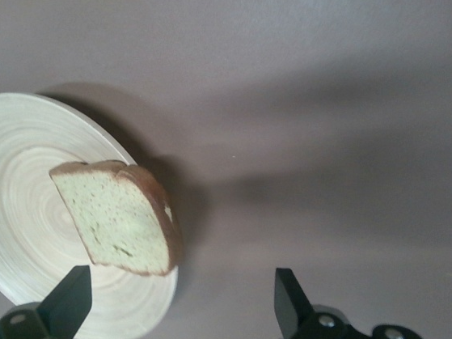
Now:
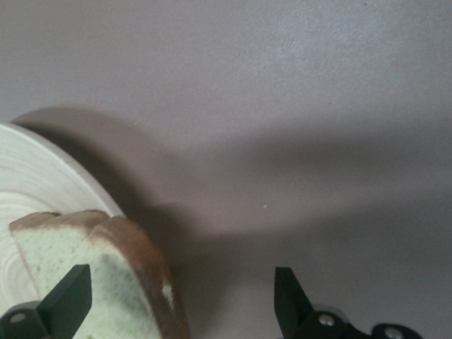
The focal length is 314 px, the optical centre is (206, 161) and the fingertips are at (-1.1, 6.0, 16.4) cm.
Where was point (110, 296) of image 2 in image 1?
[130, 216]
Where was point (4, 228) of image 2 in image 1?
[41, 173]
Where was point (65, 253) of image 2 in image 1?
[96, 189]
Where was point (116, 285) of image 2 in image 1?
[135, 208]
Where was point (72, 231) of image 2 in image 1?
[102, 174]
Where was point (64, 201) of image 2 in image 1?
[89, 153]
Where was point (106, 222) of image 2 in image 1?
[126, 168]
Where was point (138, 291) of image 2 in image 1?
[150, 210]
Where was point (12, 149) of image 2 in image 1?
[49, 116]
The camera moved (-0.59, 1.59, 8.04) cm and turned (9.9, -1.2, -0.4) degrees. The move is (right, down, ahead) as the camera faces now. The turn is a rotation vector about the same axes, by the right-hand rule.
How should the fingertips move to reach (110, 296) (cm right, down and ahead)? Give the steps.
Same point in image 1: (130, 216)
Lens distortion: small
With the camera's turn undone = (130, 216) rotated by (-9.9, 1.2, 0.4) degrees = (133, 273)
Disparity in x = 133 − 110 = 23 px
Pixels from centre = 133 − 206 = -73 px
Depth = (focal length × move right − pixels from centre × move ahead) ÷ disparity = (314 × (-0.59) − (-73) × 8.04) ÷ 23 = (-185.26 − (-586.92)) ÷ 23 = 401.66 ÷ 23 = 17.5 cm
Right of the camera = (x − centre x) × depth ÷ focal length = (110 − 206) × 17.5 ÷ 314 = -5.4 cm
Down from the camera = (y − centre y) × depth ÷ focal length = (296 − 161) × 17.5 ÷ 314 = 7.5 cm
Offset = (right, down, depth) − fingertips = (-5.4, 7.5, 17.5) − (-1.1, 6.0, 16.4) = (-4.3, 1.5, 1.1) cm
Would the fingertips close on that exact spot? maybe
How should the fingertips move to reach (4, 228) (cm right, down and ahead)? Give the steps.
Same point in image 1: (41, 173)
Lens distortion: small
With the camera's turn undone = (41, 173) rotated by (-9.9, 1.2, 0.4) degrees = (46, 227)
Disparity in x = 46 − 4 = 42 px
Pixels from centre = 46 − 206 = -160 px
Depth = (focal length × move right − pixels from centre × move ahead) ÷ disparity = (314 × (-0.59) − (-160) × 8.04) ÷ 42 = (-185.26 − (-1286.4)) ÷ 42 = 1101.14 ÷ 42 = 26.2 cm
Right of the camera ≈ -17.1 cm
Down from the camera ≈ 5.7 cm
Offset = (right, down, depth) − fingertips = (-17.1, 5.7, 26.2) − (-1.1, 6.0, 16.4) = (-16.0, -0.3, 9.8) cm
Would the fingertips close on that exact spot? no
